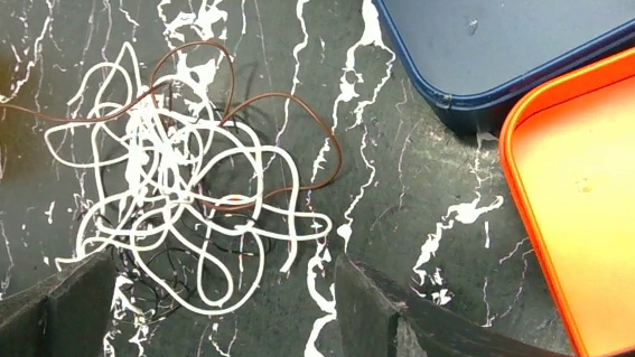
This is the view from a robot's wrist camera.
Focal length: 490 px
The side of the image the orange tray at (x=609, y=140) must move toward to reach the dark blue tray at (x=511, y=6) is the left.
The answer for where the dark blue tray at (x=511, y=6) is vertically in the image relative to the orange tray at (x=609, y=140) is up.
